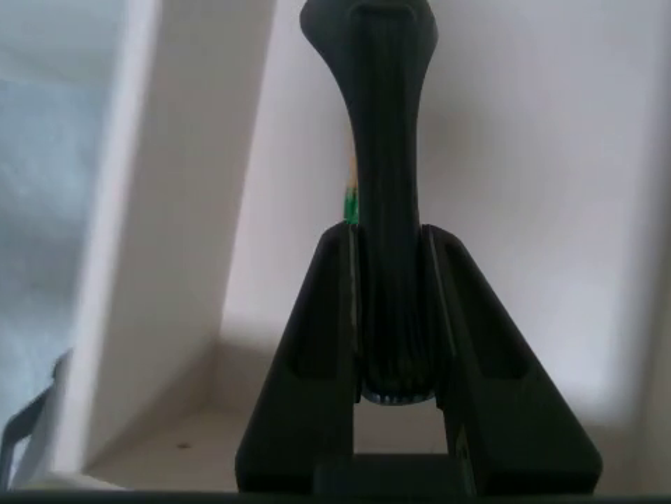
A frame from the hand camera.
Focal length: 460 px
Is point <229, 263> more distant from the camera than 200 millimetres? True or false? True
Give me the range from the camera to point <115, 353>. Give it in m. 0.289 metres
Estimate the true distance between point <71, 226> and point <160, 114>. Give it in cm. 70.2 centimetres
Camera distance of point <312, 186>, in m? 0.386 metres
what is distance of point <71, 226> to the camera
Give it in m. 0.877 metres
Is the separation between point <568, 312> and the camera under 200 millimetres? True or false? False
